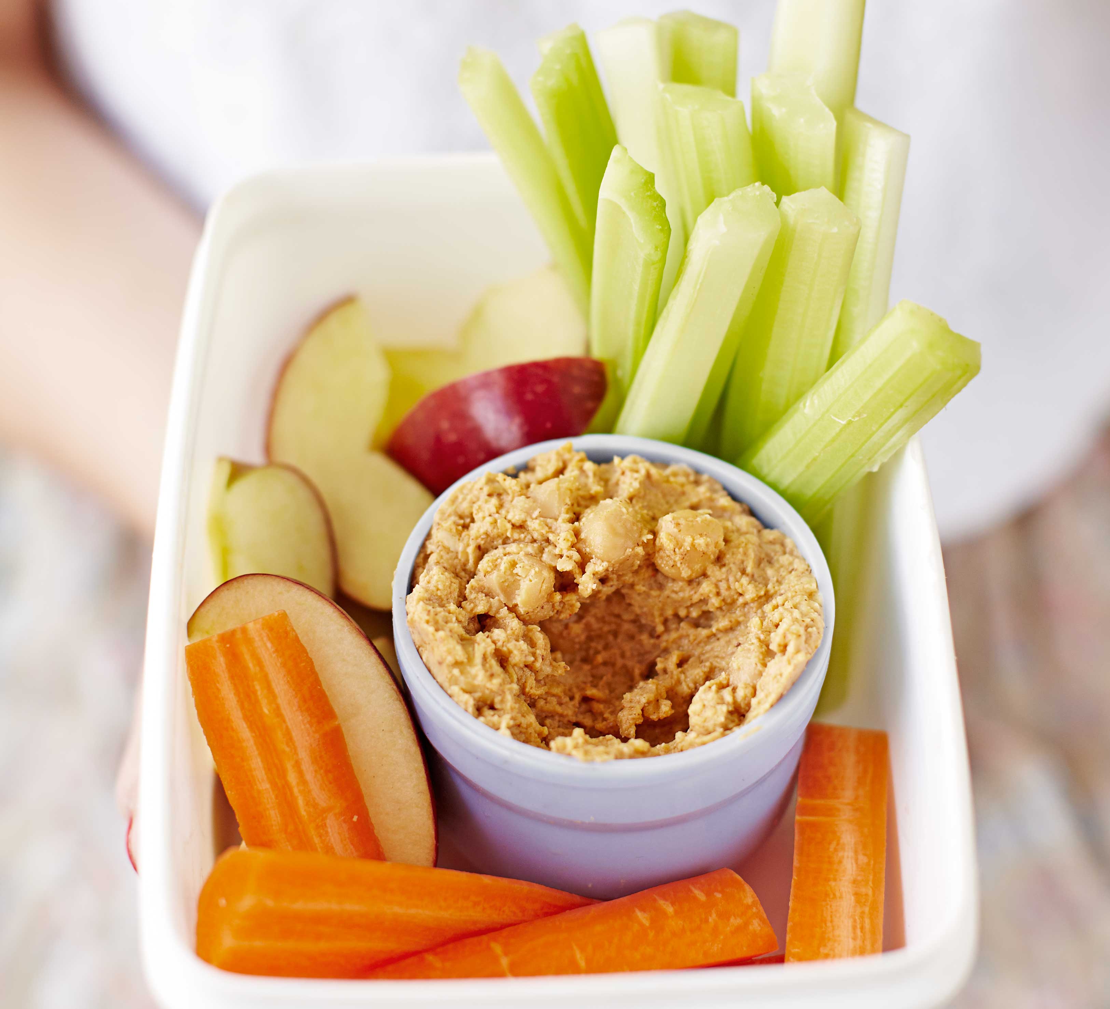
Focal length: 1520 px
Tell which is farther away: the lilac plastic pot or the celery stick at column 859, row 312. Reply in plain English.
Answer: That would be the celery stick.
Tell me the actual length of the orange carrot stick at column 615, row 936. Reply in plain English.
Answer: Around 0.063m, longest side.
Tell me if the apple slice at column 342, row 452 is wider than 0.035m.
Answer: no
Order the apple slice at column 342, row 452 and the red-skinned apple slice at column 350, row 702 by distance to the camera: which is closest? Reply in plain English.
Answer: Pretty sure it's the red-skinned apple slice.
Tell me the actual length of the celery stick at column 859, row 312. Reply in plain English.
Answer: Looks like 0.105m.
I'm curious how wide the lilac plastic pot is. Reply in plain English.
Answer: 0.075m wide.
